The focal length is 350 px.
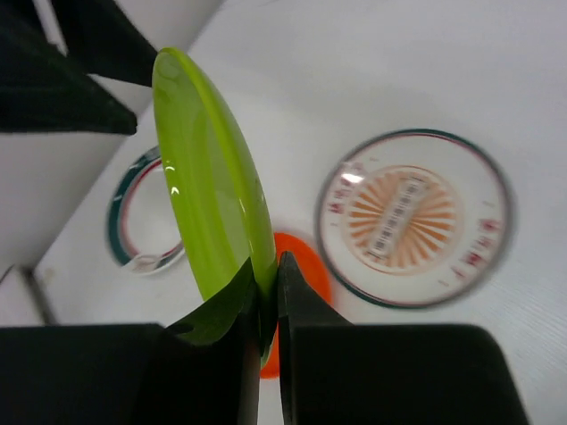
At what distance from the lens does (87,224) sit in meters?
0.596

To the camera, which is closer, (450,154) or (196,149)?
(196,149)

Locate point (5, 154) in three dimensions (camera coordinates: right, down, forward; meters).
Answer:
(-0.435, -0.092, 0.550)

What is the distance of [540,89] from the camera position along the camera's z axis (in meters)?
0.324

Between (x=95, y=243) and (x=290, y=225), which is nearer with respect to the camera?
(x=290, y=225)

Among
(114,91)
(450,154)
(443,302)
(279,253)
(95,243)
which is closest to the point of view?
(443,302)

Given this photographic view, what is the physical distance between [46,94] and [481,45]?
39.5cm

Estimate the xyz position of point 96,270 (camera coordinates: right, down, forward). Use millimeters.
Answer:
(-290, 91, 545)

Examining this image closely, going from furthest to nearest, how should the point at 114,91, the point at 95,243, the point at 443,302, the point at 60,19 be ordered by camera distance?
the point at 114,91 → the point at 95,243 → the point at 443,302 → the point at 60,19

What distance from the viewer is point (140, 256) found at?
19.41 inches

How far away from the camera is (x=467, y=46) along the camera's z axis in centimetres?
37.2

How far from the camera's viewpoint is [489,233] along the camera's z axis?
0.300 m

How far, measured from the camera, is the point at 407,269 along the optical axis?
32.6 cm

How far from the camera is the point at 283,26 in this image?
523 mm

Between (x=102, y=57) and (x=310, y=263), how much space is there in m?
0.252

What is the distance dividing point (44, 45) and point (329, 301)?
29.2 cm

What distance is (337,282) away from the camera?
0.356 m

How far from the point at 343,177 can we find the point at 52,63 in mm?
283

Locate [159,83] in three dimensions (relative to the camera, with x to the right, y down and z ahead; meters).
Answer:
(-0.063, -0.065, 0.178)

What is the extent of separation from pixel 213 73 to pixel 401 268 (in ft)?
1.389

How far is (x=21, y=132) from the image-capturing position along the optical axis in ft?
0.629

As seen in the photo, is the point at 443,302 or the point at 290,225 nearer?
the point at 443,302

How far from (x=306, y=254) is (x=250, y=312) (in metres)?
0.286
